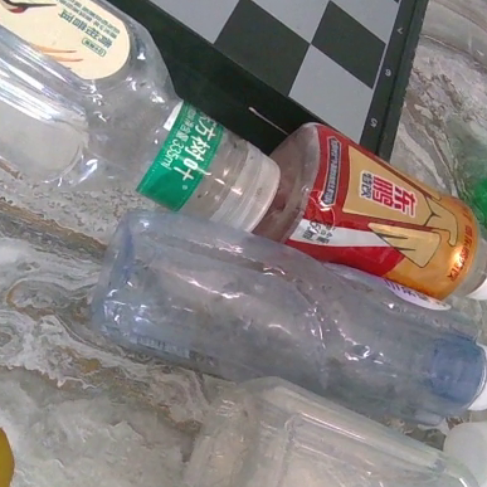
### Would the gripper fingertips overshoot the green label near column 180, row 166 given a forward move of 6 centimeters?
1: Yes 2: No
2

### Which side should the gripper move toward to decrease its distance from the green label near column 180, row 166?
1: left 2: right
1

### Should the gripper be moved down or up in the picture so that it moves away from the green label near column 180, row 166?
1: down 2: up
1

